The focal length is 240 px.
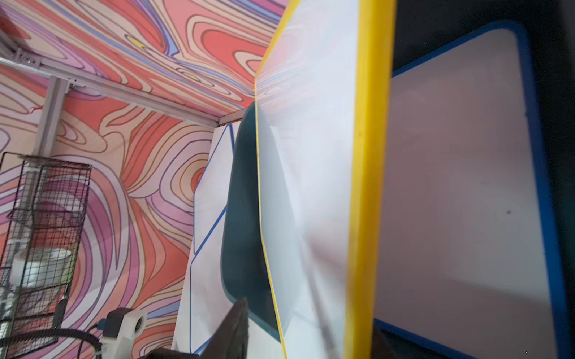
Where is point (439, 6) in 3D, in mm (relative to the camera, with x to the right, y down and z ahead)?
(106, -113, 161)

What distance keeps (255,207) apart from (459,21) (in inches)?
12.38

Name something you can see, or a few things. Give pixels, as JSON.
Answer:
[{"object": "blue-rimmed whiteboard", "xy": [462, 199]}]

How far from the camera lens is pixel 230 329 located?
78 mm

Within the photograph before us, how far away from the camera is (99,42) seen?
461 millimetres

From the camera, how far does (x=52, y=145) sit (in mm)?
610

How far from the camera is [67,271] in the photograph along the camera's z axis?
557 mm

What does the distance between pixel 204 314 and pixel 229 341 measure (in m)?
0.575

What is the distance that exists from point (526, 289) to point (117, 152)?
2.730ft

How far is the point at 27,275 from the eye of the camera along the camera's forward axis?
0.530 metres

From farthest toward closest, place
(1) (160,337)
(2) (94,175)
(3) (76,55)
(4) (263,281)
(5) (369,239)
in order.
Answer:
(1) (160,337)
(2) (94,175)
(3) (76,55)
(4) (263,281)
(5) (369,239)

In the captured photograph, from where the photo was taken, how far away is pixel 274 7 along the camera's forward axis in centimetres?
26.5

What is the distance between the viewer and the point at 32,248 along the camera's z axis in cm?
56.4

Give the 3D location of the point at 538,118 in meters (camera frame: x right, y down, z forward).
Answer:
(0.147, -0.034, 0.134)

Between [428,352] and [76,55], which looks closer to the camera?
[428,352]

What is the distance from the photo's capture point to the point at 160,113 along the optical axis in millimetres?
738

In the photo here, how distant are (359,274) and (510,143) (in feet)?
0.498

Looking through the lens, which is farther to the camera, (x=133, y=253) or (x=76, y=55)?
(x=133, y=253)
